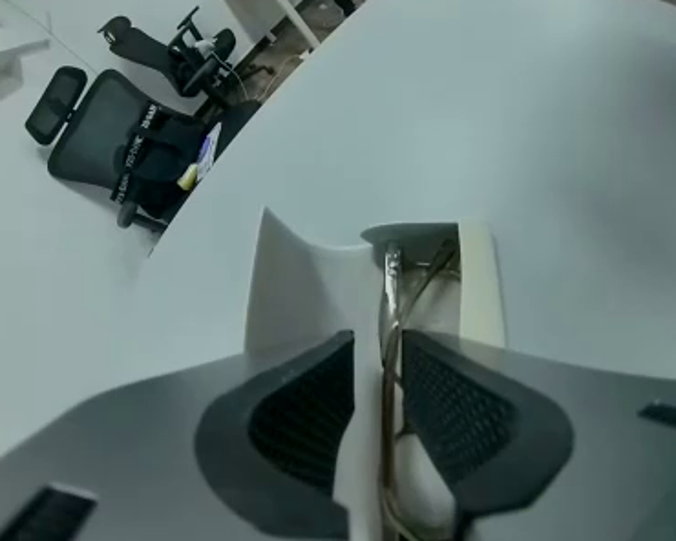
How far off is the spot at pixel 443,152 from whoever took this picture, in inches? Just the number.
5.7
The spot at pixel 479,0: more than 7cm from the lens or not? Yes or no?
Yes.
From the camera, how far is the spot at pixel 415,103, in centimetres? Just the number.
15.9
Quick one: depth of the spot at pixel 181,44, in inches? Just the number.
53.2
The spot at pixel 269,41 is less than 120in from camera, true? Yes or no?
Yes.
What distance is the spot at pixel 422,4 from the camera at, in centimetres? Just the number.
17.0
